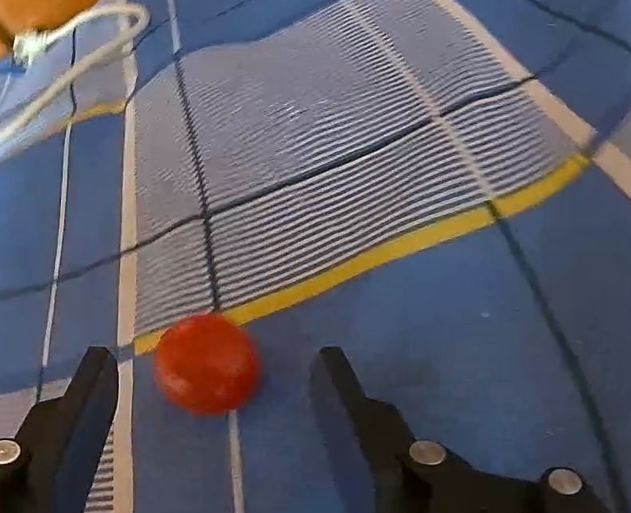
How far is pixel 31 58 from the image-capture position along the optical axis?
1.111 feet

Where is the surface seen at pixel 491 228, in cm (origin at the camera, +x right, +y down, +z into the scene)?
(5.4, -0.8, 14.2)

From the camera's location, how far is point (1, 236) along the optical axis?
8.53 inches

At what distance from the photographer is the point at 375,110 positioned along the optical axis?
18.4cm

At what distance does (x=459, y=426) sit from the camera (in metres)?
0.115

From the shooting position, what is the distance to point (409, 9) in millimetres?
211

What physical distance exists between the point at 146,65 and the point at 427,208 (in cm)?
18.9

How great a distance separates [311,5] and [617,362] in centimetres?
22.3

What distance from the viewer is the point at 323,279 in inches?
6.00

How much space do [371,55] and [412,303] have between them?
0.120m

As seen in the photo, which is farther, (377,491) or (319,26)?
(319,26)

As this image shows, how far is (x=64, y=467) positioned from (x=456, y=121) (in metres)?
0.160

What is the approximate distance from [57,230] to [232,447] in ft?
0.466

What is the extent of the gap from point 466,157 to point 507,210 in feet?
0.084

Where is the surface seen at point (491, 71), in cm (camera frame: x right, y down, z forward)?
(7.3, -7.0, 17.5)

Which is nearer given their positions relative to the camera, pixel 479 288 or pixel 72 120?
pixel 479 288

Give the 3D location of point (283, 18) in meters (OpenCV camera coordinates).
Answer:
(-0.013, -0.127, 0.240)

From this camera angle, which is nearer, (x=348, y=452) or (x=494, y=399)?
(x=348, y=452)

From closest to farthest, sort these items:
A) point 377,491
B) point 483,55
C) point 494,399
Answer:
1. point 377,491
2. point 494,399
3. point 483,55

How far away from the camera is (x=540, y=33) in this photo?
0.576 ft

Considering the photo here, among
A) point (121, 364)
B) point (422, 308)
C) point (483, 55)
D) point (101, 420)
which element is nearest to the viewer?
point (101, 420)

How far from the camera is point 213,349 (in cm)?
12.7

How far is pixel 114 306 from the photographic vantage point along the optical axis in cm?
17.4
